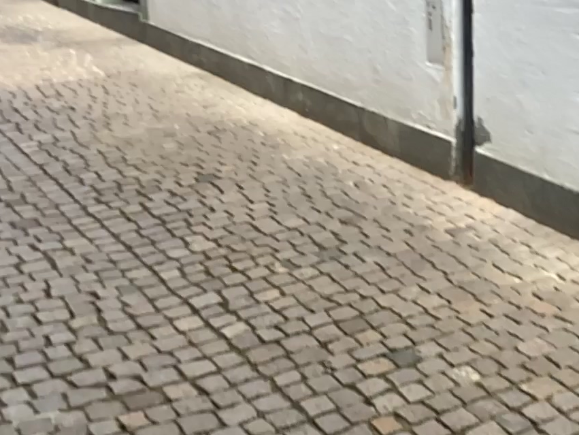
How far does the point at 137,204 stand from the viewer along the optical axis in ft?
15.5

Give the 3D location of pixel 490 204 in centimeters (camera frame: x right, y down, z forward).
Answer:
(84, -5, 443)

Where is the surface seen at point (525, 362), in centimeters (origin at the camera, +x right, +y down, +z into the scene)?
(70, 43, 313)

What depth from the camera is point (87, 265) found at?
408 cm

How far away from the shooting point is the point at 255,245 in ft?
13.7

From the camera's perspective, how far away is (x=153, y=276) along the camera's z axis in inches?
156

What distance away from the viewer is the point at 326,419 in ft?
9.66

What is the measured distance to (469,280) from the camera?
3.72 m

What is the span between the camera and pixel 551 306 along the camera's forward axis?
347 centimetres

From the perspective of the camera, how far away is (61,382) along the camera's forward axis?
10.5ft

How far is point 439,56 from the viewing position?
475 centimetres
